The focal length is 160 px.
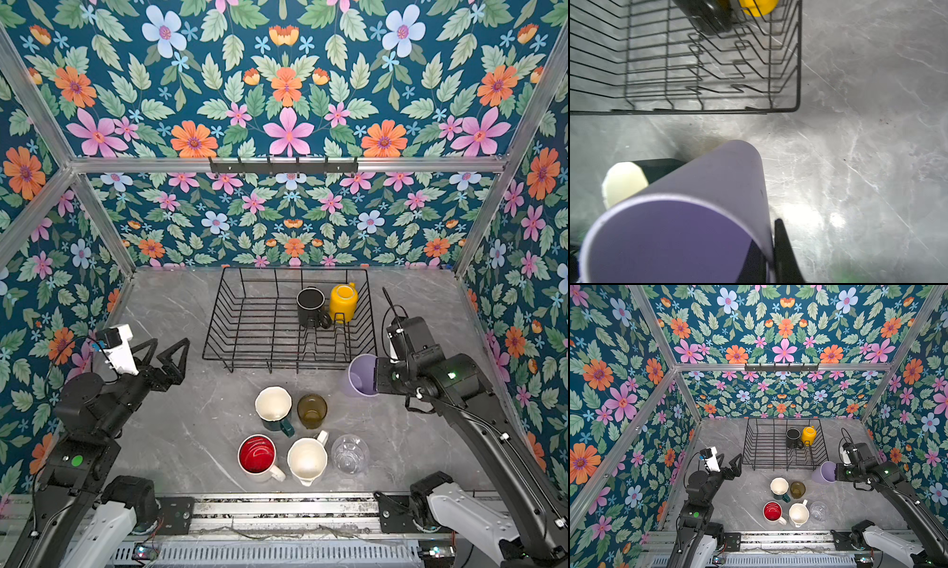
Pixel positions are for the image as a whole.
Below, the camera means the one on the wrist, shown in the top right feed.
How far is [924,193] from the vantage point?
0.237 metres

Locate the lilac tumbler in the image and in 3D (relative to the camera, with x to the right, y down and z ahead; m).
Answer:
[703,196], at (-0.021, 0.020, 0.065)

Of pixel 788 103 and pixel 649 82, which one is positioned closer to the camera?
pixel 788 103

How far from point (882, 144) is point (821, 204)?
0.141 meters

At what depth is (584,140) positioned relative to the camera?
437 millimetres

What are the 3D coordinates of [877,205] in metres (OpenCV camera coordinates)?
(0.198, 0.100, 0.255)

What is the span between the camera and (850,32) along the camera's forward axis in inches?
10.56

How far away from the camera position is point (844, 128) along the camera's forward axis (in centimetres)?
27.0

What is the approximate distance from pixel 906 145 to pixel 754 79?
287 mm

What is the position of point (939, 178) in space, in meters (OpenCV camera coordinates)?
(0.284, 0.055, 0.232)

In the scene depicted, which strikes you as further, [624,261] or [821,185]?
[821,185]

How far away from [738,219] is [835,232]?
27.9 cm

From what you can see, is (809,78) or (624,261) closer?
(624,261)

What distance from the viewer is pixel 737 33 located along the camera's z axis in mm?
325

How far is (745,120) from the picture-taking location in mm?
321

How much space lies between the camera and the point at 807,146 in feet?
0.942

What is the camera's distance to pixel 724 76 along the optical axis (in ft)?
1.093

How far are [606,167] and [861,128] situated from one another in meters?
0.576
